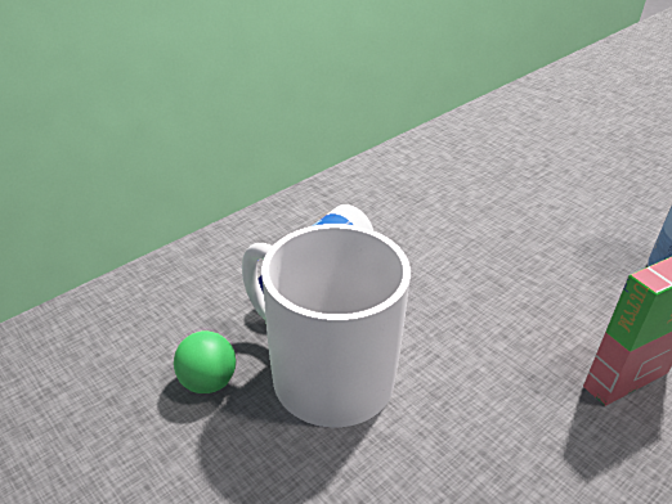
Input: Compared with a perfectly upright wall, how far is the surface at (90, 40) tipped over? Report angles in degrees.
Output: 0 deg.
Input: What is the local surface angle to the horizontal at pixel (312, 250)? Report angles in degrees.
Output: 90 deg.
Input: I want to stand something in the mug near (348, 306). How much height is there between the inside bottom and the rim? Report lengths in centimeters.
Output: 9.3 centimetres.
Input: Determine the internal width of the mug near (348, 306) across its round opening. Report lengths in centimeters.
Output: 7.6 centimetres.
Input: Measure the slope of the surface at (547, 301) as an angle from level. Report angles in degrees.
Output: 0 deg.
